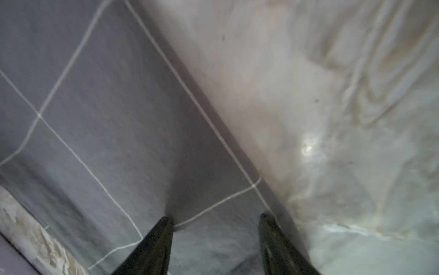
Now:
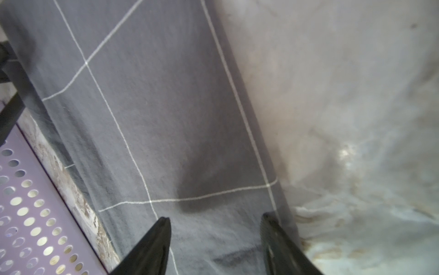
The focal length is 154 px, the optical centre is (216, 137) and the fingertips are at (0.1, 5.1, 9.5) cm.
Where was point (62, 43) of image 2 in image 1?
[8, 102]
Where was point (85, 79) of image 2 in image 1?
[42, 132]
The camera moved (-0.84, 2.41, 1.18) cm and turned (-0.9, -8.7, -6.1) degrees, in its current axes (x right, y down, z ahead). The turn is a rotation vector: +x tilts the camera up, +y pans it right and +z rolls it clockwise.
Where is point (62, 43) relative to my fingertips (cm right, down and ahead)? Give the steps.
In image 1: (8, 102)
Lens distortion: small, but non-square pixels can throw off triangulation
Estimated depth ~ 10.1 cm
Right of the camera ~ -10.1 cm
Down from the camera ~ -5.7 cm
Offset = (right, down, depth) - fingertips = (-10.1, -5.7, 10.1) - (0.1, 5.1, 9.5) = (-10.2, -10.8, 0.6) cm
Between the fingers? no
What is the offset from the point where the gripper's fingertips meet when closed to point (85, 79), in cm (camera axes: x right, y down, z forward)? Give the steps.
In image 1: (42, 132)
Lens distortion: small, but non-square pixels can throw off triangulation
Estimated depth ~ 10.4 cm
Right of the camera ~ -8.9 cm
Down from the camera ~ -3.6 cm
Offset = (right, down, depth) - fingertips = (-8.9, -3.6, 10.4) - (0.1, 5.1, 9.5) = (-9.0, -8.7, 0.9) cm
Between the fingers? no
